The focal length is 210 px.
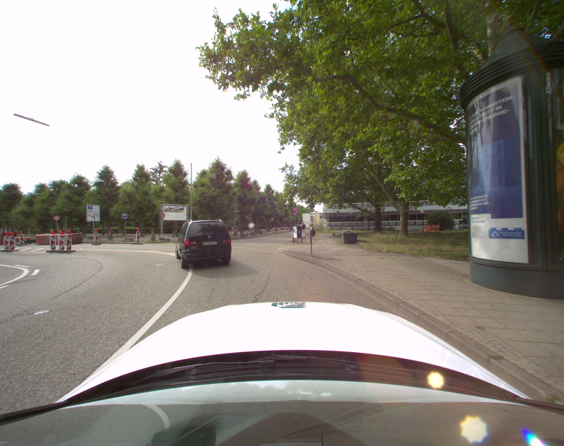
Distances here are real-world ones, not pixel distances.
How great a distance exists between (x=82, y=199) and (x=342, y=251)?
46971mm

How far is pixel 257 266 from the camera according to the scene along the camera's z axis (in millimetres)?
7485

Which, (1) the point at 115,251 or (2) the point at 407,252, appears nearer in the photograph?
(2) the point at 407,252

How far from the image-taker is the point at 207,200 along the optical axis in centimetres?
2376

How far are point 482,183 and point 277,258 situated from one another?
22.6 ft

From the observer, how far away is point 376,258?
779 cm

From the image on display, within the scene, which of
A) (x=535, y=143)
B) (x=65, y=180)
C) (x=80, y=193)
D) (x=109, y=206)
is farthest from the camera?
(x=65, y=180)

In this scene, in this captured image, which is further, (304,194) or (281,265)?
(304,194)

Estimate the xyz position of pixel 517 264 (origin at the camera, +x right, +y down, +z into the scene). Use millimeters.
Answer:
(4226, 772, 3854)

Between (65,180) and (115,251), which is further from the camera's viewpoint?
(65,180)

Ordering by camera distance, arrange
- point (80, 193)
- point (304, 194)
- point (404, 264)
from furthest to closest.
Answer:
1. point (80, 193)
2. point (304, 194)
3. point (404, 264)

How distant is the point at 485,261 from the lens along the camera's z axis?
14.0 feet

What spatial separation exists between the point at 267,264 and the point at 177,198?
2392 cm

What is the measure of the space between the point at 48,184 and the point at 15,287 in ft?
154

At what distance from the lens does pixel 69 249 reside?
14.9m

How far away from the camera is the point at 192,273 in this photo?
671 cm

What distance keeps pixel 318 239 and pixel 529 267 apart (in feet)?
50.5

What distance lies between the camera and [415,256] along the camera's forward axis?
7.99 m

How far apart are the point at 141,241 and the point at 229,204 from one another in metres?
9.70

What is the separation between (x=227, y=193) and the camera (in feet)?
85.7

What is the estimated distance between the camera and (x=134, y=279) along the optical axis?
623 centimetres

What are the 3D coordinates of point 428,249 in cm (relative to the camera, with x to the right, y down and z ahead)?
(671, 128, 993)

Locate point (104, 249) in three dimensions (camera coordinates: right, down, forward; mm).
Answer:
(-13909, 2111, 16198)
